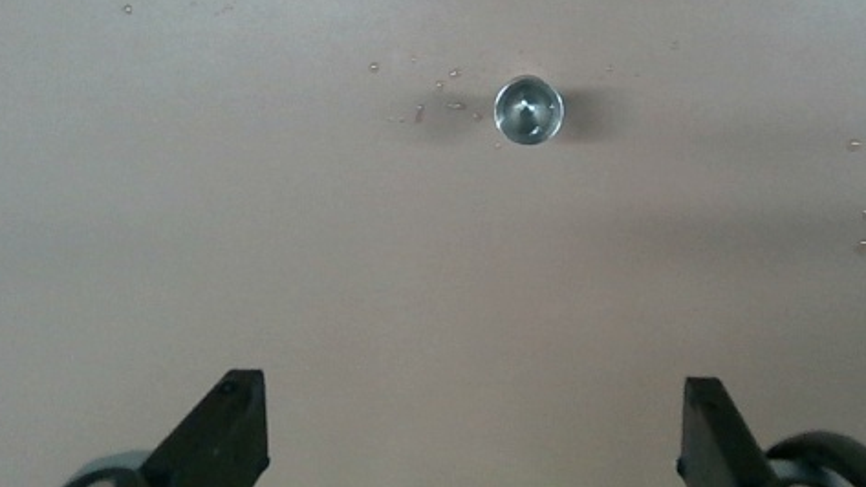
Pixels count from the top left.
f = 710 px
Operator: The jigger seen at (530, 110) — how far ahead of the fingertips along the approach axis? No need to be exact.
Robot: 14 in
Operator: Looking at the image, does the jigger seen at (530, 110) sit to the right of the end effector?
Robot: yes
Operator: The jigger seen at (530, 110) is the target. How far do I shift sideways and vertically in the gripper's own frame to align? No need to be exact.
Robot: right 1 in, up 2 in
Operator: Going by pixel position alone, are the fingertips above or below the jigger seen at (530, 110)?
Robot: below
